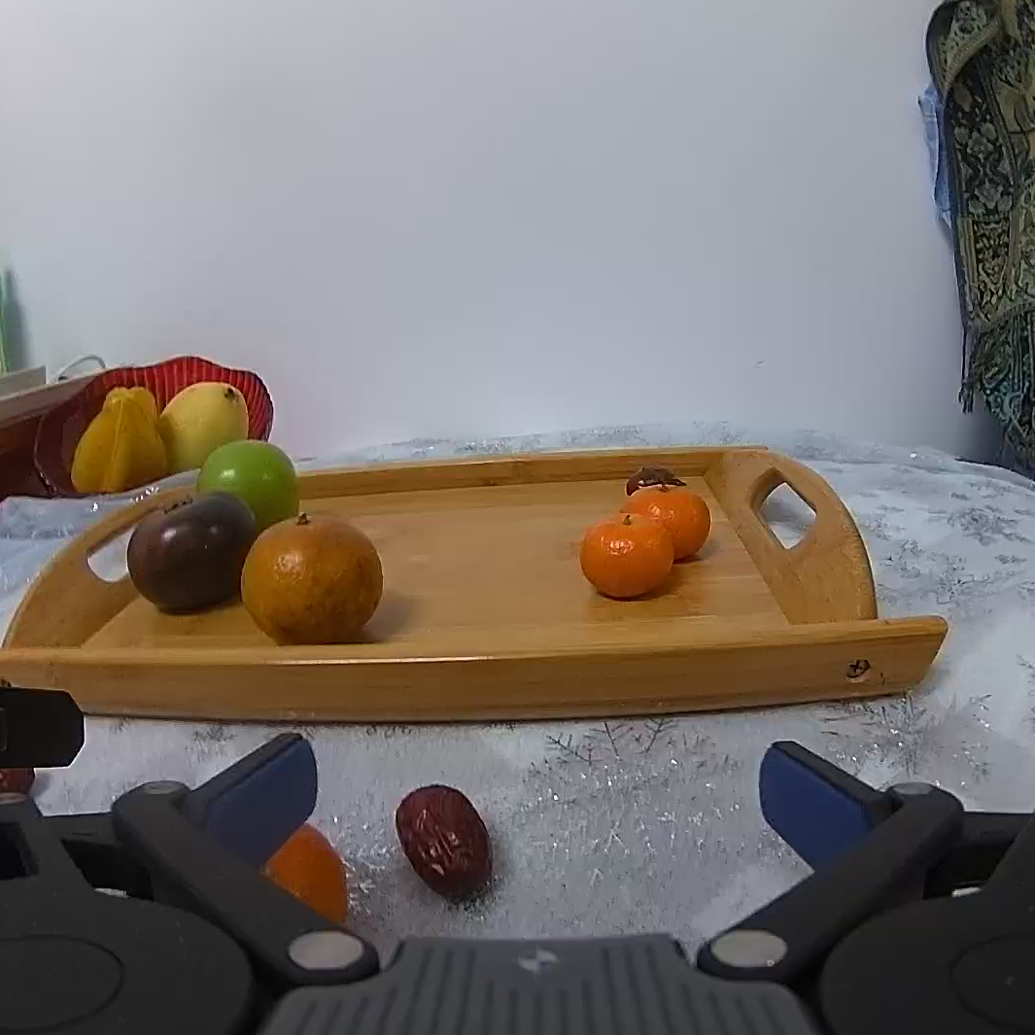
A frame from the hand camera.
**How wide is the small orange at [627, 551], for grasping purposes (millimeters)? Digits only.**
37

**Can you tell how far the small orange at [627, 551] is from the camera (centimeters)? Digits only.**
28.0

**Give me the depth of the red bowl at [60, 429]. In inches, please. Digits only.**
20.9

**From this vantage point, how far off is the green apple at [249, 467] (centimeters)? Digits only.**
35.8

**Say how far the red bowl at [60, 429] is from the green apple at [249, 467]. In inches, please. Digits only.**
13.0

